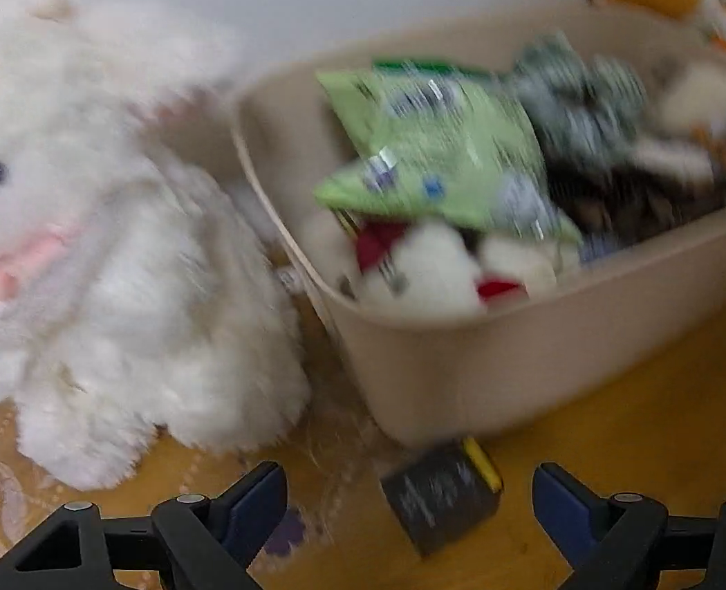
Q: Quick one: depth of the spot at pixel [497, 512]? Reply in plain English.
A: From the lens, the spot at pixel [497, 512] is about 219 mm away.
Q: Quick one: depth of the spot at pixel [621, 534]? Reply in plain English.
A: From the lens, the spot at pixel [621, 534] is about 75 mm away.
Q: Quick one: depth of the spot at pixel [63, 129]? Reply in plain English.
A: From the lens, the spot at pixel [63, 129] is about 156 mm away.
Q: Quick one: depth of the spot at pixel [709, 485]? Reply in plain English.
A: From the lens, the spot at pixel [709, 485] is about 206 mm away.
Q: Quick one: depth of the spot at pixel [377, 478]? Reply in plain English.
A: From the lens, the spot at pixel [377, 478] is about 239 mm away.
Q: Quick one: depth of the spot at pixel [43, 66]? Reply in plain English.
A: From the lens, the spot at pixel [43, 66] is about 159 mm away.
